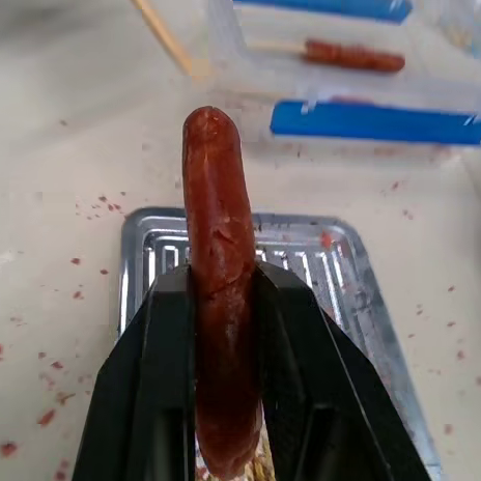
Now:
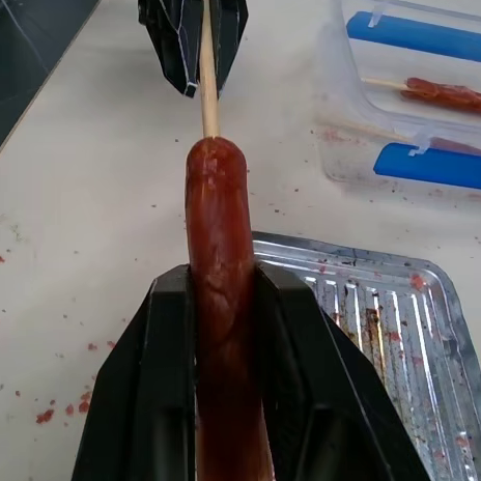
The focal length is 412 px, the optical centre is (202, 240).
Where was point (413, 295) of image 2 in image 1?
[322, 254]
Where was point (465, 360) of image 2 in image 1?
[375, 311]
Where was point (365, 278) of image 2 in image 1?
[273, 242]
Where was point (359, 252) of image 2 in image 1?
[264, 216]
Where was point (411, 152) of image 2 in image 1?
[303, 109]
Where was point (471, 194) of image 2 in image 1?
[374, 149]
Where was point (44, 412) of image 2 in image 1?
out of view
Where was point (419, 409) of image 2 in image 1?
hidden
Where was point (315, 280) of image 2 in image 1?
hidden
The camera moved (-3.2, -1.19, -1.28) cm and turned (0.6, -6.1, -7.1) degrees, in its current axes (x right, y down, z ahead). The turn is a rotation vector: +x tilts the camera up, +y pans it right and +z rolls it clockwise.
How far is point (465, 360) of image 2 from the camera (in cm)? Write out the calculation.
Match in image 1: (375, 311)
Lens distortion: too large to triangulate
Estimated depth ≈ 21.6 cm
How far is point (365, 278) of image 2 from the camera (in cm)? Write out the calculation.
Match in image 1: (273, 242)
Lens distortion: small
With the camera's turn undone = (273, 242) rotated by (-0.6, 6.1, 7.1) degrees = (318, 258)
Disparity in x = 318 - 365 = -47 px
Pixels from centre = 318 - 202 = 116 px
Depth = (focal length · move right - pixels from centre · move ahead) / disparity = (412 · (-3.2) - 116 · (-1.28)) / (-47) = (-1318.4 - (-148.48)) / (-47) = -1169.92 / (-47) = 24.9 cm
